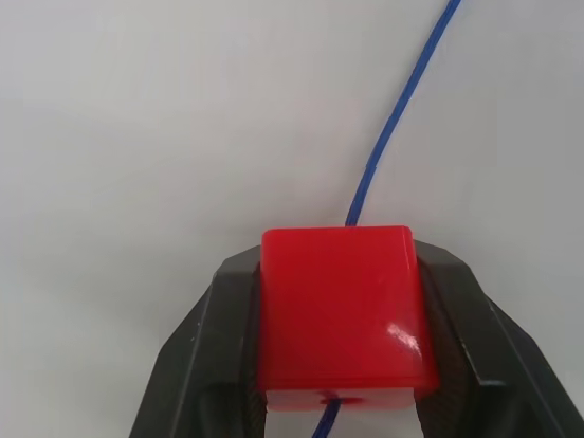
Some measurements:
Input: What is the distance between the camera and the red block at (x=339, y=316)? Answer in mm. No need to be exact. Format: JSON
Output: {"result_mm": 72}
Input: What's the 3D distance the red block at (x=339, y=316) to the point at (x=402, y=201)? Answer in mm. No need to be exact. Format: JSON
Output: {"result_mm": 44}
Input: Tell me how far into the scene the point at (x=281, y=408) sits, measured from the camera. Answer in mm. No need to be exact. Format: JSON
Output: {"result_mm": 88}
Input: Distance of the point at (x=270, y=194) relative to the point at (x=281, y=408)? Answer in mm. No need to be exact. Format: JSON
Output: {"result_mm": 54}
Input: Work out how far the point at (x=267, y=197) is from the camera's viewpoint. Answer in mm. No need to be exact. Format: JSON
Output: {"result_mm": 114}
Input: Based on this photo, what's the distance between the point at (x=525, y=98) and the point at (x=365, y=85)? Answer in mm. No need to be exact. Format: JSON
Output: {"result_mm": 42}
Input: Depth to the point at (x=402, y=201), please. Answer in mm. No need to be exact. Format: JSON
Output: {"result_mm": 105}
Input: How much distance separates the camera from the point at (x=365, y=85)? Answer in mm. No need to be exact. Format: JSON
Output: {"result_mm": 116}
